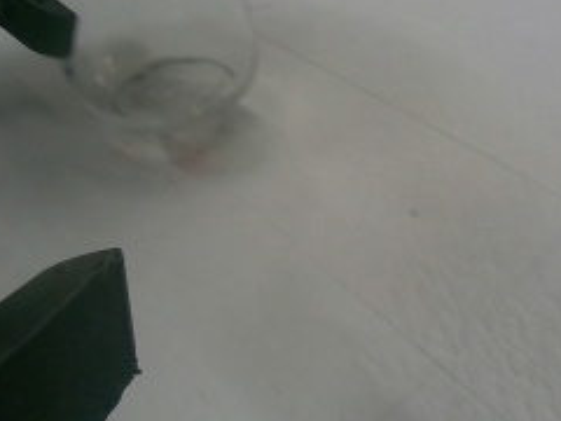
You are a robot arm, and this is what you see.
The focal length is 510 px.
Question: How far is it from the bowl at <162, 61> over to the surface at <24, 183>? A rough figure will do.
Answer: I get 0.11 meters.

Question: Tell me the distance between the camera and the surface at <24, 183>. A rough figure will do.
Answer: About 0.28 meters from the camera.

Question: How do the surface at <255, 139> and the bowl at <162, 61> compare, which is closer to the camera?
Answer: It's the surface at <255, 139>.

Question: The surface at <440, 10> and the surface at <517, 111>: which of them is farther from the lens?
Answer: It would be the surface at <440, 10>.

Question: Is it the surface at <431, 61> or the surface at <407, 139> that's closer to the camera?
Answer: The surface at <407, 139> is nearer.

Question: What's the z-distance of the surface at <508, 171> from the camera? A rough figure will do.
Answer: The camera is 0.22 meters from the surface at <508, 171>.

